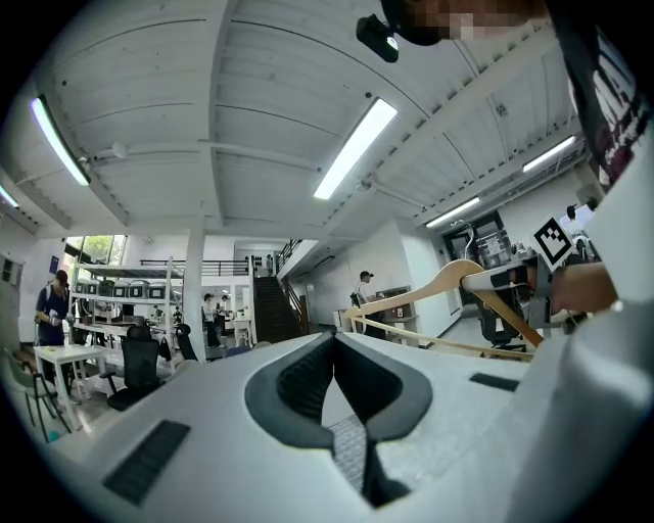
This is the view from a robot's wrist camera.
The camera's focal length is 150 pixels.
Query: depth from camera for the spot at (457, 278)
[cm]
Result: 21.1 cm.
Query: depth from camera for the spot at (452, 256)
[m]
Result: 4.041 m.
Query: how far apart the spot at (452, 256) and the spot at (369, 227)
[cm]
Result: 299.4 cm.
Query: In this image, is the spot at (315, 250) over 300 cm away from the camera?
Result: Yes.
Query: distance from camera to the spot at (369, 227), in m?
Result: 3.537 m.
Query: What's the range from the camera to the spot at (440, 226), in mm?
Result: 3907 mm.
